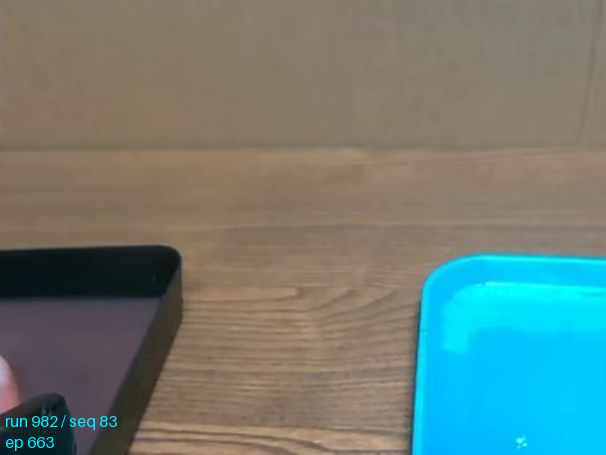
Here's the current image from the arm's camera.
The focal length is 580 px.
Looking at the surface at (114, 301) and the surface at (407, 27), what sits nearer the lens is the surface at (114, 301).
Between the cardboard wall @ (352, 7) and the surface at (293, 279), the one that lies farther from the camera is the cardboard wall @ (352, 7).
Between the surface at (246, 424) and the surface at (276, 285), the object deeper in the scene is the surface at (276, 285).
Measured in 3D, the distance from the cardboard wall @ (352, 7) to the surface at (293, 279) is 0.295 m.
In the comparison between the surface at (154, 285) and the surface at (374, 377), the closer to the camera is the surface at (374, 377).
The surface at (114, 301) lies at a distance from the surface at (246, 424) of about 0.149 m.
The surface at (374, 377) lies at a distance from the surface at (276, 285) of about 0.115 m.
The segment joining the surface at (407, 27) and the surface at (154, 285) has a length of 0.350 m.
